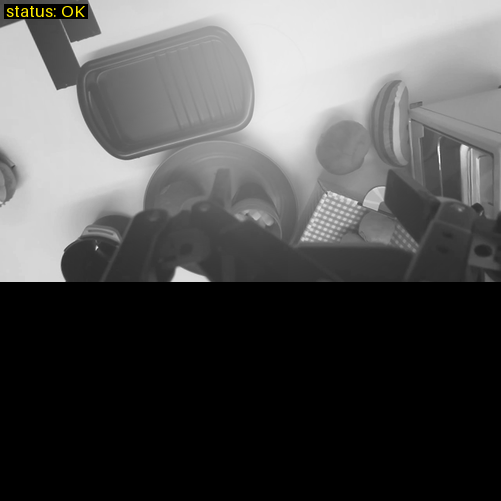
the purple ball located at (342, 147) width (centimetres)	6.9
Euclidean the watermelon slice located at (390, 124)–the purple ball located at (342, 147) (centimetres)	7.5
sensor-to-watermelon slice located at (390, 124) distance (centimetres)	40.8
